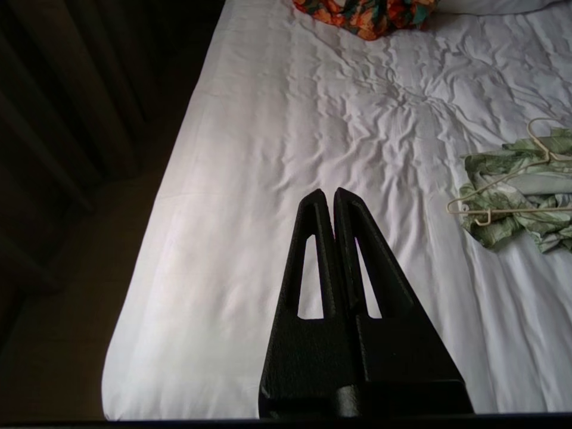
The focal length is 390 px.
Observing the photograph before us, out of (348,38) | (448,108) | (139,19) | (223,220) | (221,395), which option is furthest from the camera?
(139,19)

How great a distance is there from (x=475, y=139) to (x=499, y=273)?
30.3cm

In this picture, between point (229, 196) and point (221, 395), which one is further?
point (229, 196)

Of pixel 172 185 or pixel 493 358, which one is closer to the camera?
pixel 493 358

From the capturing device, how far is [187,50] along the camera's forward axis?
2.06m

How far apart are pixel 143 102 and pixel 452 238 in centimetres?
144.8

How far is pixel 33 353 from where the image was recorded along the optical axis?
48.58 inches

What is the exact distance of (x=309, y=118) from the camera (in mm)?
816

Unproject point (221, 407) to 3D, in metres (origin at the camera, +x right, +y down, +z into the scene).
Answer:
(-0.083, 0.251, 0.492)

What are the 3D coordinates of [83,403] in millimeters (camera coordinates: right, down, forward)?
(-575, 537, 1083)

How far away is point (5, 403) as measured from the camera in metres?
1.15

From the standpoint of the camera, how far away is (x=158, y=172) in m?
1.56

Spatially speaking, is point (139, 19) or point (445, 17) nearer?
point (445, 17)

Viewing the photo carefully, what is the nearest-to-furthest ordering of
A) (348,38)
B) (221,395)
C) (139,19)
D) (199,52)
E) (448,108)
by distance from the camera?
(221,395) → (448,108) → (348,38) → (139,19) → (199,52)

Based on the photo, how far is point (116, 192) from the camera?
1.51 meters

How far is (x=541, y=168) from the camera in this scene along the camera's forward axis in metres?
0.65

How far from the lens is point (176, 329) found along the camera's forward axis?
0.55 meters

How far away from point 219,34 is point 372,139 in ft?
1.81

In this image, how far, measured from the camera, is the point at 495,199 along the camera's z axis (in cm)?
63.3

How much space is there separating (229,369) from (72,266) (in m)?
1.12

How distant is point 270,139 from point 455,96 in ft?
1.41

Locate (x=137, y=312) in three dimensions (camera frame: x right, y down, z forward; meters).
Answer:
(-0.220, 0.145, 0.570)

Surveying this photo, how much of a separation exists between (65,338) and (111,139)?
2.201ft
